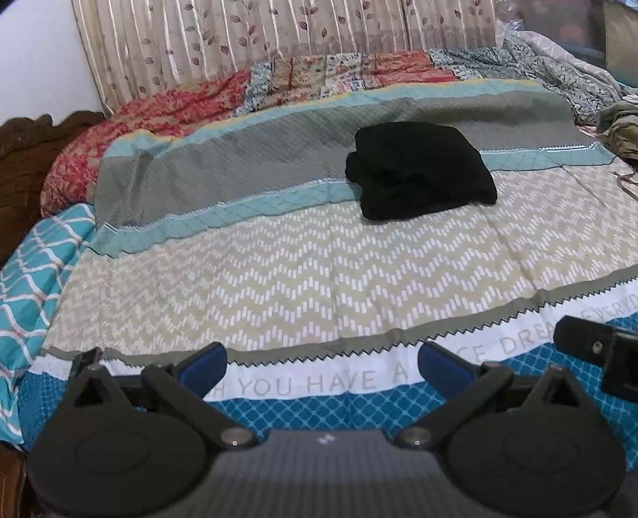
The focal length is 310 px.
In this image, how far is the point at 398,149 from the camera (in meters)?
0.434

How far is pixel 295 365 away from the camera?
10.90 inches

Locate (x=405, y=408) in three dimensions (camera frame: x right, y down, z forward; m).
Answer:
(0.069, 0.120, 0.217)

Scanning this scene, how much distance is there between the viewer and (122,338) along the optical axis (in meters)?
0.354

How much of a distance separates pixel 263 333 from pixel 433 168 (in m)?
0.320

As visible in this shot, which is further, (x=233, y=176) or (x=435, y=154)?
(x=233, y=176)

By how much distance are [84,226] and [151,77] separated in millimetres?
900

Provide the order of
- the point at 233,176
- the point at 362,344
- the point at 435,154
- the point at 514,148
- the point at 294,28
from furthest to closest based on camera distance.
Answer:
1. the point at 294,28
2. the point at 233,176
3. the point at 514,148
4. the point at 435,154
5. the point at 362,344

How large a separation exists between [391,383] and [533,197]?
349mm

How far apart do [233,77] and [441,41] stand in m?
0.939

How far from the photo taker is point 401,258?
0.353 metres

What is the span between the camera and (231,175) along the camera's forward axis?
0.648 metres

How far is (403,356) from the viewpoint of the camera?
0.254 metres

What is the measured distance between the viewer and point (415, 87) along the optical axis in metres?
0.637

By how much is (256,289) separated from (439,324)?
0.221 metres

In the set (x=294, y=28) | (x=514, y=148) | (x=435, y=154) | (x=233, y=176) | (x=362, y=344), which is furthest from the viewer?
(x=294, y=28)

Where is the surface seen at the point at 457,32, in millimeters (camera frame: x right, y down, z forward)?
(628, -1069, 1011)

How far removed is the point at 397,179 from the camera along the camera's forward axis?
39.1 centimetres

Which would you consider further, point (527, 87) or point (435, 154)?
point (527, 87)

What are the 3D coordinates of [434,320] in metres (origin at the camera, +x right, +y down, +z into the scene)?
(0.111, 0.059, 0.272)

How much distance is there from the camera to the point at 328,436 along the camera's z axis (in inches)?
2.30

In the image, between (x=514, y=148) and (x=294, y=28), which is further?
(x=294, y=28)

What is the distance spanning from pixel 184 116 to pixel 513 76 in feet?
3.488
